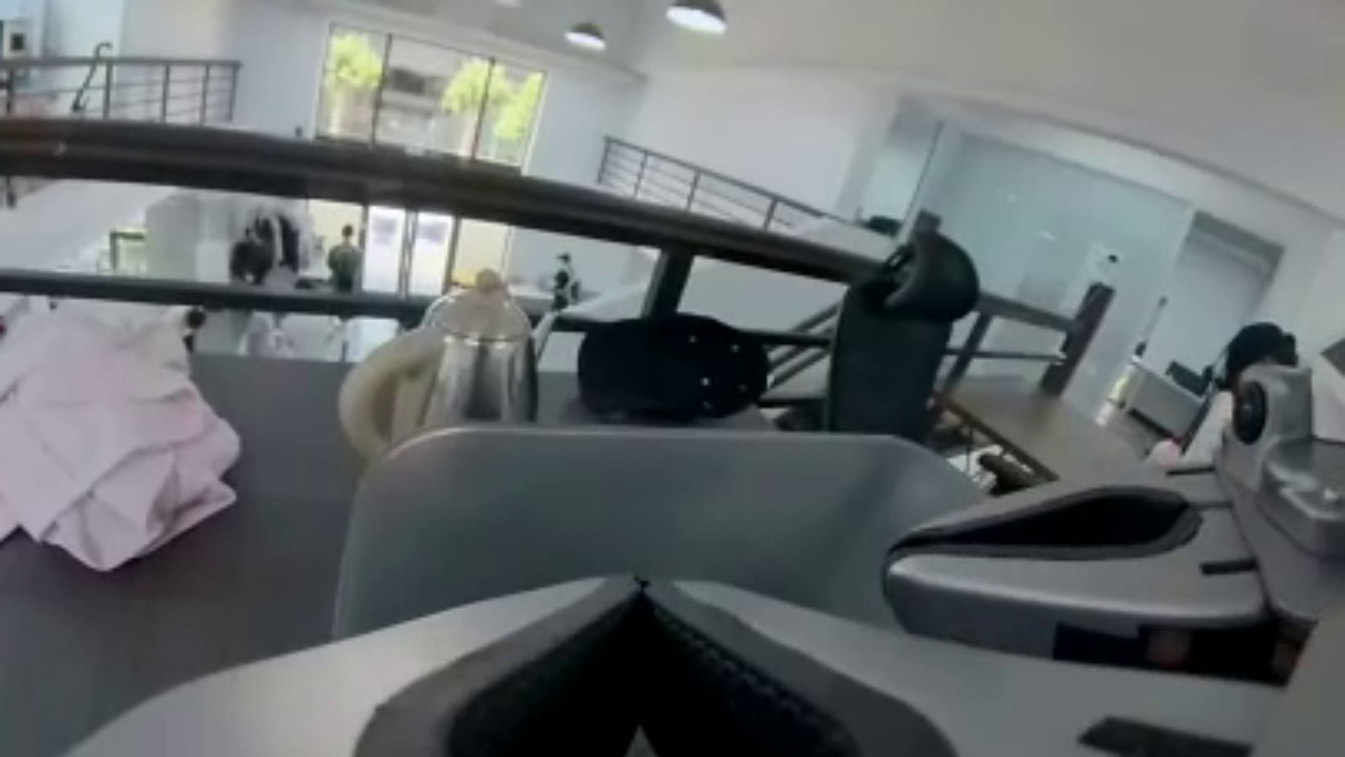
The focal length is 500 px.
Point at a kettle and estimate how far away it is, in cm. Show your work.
Pixel: (469, 363)
Edge pixels: (343, 386), (533, 340)
Size in pixels = √((533 − 343)² + (386 − 340)²) = 195 px
Real size ≈ 17.3 cm
Distance = focal length × real size ÷ size in pixels = 500 × 17.3 ÷ 195 = 44.4 cm
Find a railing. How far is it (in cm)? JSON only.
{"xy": [300, 167], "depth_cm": 57.1}
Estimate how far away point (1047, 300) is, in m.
3.915
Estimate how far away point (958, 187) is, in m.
4.597
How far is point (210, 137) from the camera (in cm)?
50.4
